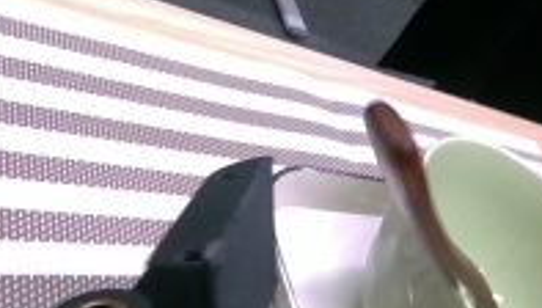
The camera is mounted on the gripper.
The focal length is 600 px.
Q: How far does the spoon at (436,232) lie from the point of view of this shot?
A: About 13.7 centimeters.
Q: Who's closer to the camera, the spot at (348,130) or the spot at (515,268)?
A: The spot at (515,268).
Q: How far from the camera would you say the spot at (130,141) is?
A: About 23.6 centimeters.
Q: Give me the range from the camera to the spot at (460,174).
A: About 23.2 centimeters.
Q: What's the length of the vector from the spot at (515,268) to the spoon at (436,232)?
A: About 13.8 centimeters.
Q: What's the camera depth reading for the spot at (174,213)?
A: About 22.2 centimeters.
